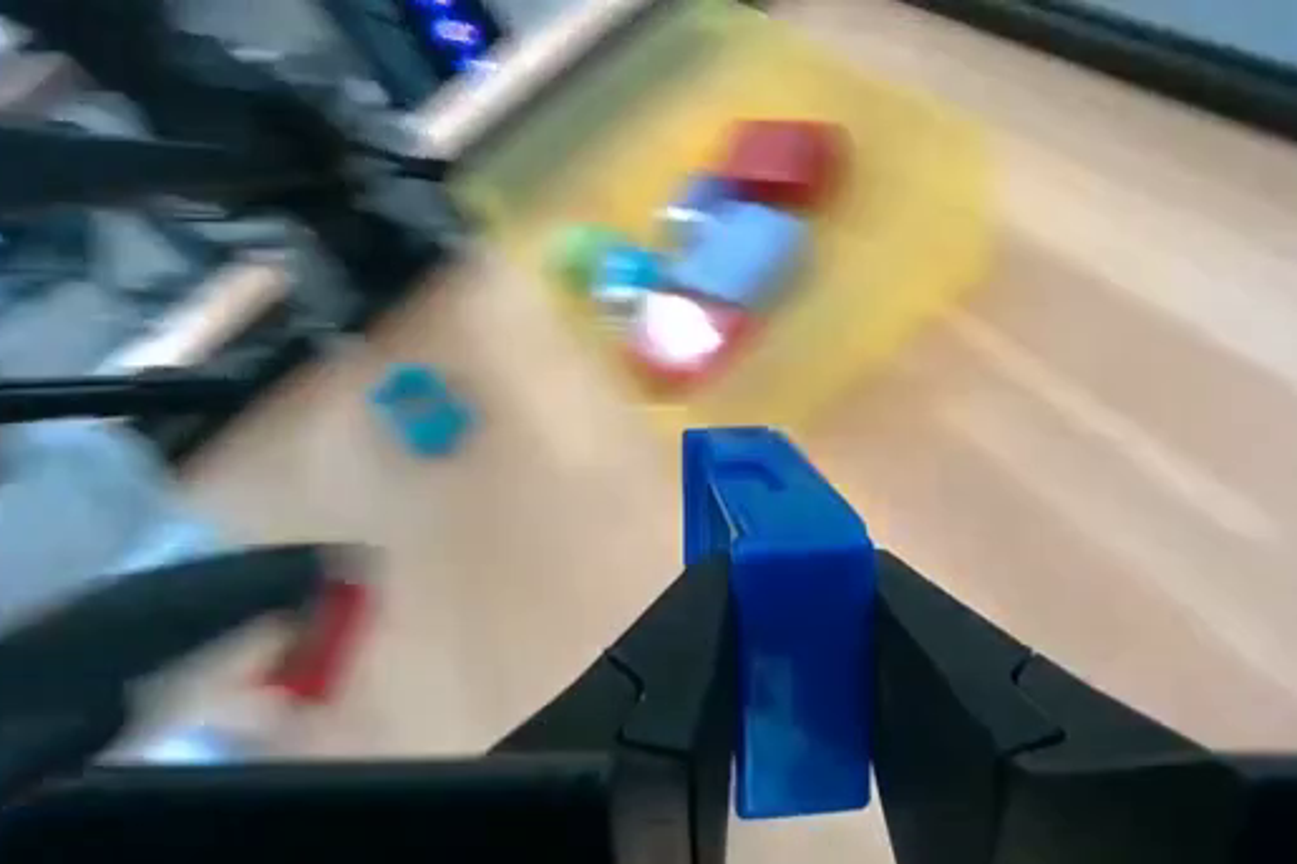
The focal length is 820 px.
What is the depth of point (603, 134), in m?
0.516
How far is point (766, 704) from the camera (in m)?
0.091
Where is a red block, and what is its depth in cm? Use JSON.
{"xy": [781, 164], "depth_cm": 42.9}
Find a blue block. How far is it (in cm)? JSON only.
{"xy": [736, 265], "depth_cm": 40.0}
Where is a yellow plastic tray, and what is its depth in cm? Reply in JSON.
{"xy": [590, 164], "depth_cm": 52.1}
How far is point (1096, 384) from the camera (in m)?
0.328
